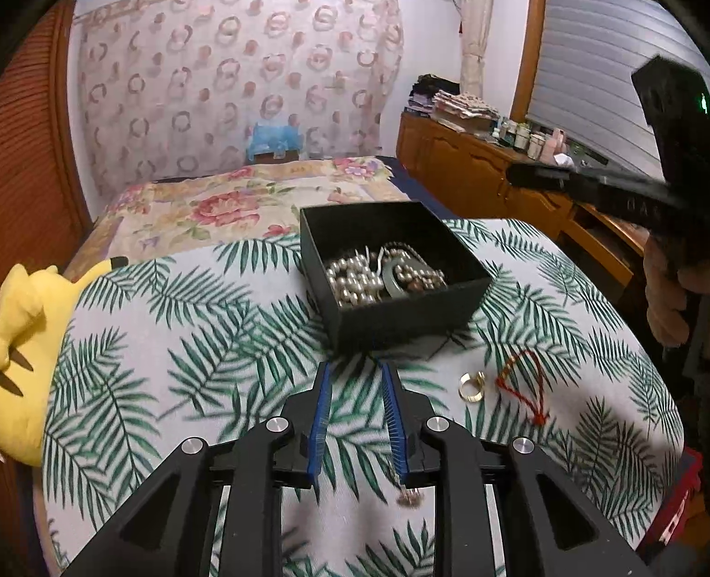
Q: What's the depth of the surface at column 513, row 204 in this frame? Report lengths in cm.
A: 125.6
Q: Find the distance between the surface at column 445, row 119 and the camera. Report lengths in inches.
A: 61.5
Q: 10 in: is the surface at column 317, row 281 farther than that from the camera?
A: no
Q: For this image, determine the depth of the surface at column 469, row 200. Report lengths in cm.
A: 155.5
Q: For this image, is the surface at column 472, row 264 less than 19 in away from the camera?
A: yes
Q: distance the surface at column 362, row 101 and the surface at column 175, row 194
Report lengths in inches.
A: 57.5
